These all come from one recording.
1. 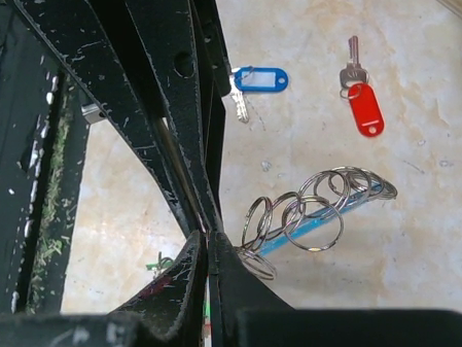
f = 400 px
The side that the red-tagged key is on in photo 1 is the right.
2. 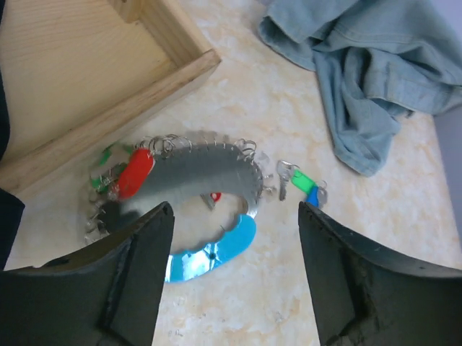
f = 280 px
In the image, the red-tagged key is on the left.
